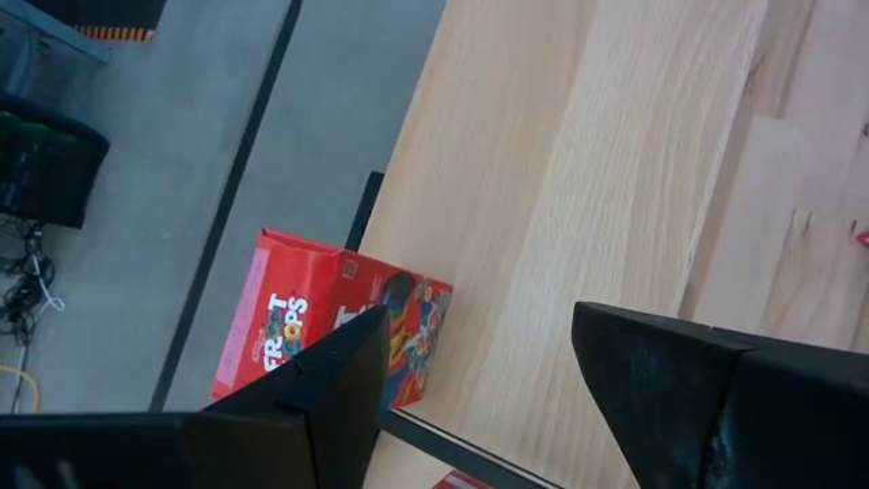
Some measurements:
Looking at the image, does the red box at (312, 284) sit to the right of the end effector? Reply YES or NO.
NO
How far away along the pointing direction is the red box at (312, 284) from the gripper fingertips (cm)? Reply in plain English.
It's 5.3 centimetres.
